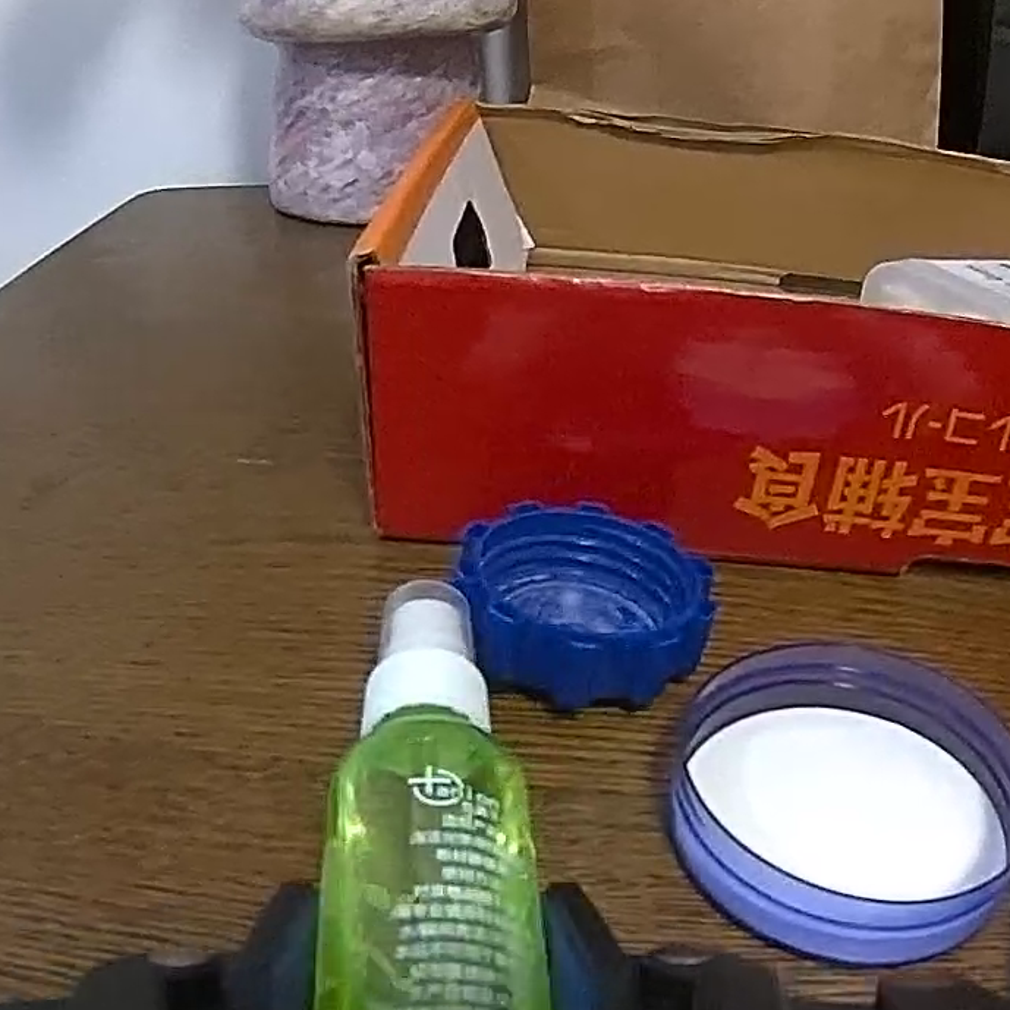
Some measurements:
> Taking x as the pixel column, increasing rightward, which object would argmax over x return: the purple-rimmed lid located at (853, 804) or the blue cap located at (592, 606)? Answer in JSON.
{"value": "the purple-rimmed lid"}
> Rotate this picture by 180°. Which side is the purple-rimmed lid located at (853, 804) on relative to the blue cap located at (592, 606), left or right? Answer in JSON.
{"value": "left"}
